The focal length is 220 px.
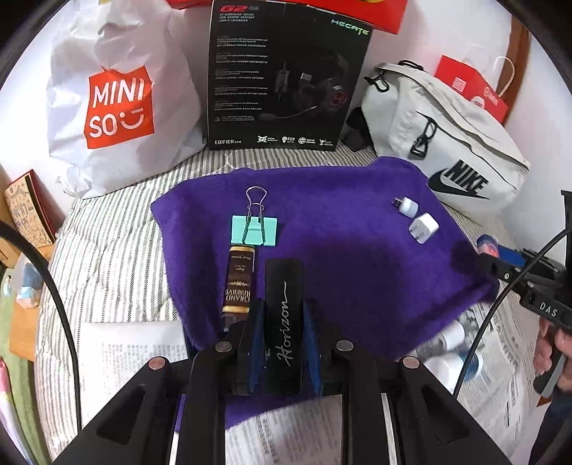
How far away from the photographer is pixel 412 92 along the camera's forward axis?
0.220m

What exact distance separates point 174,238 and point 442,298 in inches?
10.98

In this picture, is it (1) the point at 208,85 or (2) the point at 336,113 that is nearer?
(1) the point at 208,85

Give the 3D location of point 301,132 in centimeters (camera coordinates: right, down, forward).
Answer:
(2.8, -17.9, 30.4)

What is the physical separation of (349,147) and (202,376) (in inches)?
16.26

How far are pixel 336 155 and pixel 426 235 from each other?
0.664ft

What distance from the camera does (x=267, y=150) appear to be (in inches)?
12.50

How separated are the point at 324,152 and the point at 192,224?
25.8 cm

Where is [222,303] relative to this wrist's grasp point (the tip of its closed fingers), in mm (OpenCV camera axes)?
(-48, 9, 37)

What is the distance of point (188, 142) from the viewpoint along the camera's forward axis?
0.258 meters

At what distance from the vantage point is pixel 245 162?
292 millimetres

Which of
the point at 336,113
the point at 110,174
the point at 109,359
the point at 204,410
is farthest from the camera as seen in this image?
the point at 336,113

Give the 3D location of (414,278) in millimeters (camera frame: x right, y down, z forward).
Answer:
(144, 33, 208)

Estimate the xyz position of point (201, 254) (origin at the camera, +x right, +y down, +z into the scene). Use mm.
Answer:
(-70, 5, 181)

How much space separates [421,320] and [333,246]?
121 mm

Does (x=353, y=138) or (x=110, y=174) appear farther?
(x=353, y=138)

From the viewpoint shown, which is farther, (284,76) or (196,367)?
(284,76)

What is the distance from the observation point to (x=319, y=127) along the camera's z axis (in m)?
0.302

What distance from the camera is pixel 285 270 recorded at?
12.6cm

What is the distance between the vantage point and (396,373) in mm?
63

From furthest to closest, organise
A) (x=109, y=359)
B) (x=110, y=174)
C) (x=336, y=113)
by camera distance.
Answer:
(x=336, y=113) > (x=110, y=174) > (x=109, y=359)

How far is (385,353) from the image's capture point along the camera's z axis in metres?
0.160

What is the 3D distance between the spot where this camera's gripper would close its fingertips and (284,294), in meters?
0.016

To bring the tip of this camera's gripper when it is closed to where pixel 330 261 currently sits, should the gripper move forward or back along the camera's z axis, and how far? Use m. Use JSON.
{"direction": "forward", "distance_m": 0.076}

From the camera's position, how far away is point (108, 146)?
16.3cm

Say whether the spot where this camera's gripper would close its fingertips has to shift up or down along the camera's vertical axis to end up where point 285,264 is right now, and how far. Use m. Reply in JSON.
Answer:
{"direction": "up", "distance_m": 0.026}

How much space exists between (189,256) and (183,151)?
7.20 inches
